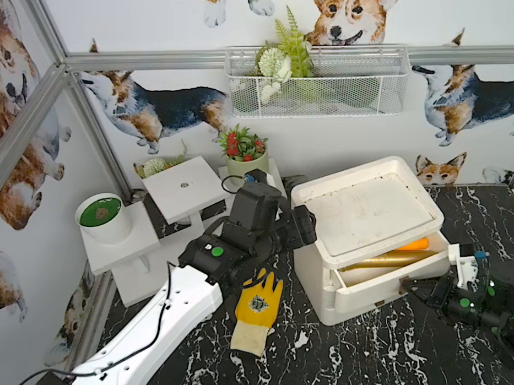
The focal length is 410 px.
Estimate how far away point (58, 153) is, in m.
0.93
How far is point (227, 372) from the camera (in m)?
0.89
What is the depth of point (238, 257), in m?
0.53
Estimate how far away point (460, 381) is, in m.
0.87
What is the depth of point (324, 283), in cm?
83.8
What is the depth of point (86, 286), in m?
1.05
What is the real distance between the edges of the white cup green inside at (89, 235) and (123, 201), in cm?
9.8
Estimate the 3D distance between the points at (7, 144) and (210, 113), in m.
0.46
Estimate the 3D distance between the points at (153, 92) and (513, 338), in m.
0.94
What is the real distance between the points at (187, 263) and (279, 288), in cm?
49.8
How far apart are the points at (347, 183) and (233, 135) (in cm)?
27.5
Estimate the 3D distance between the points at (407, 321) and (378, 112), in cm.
48.9
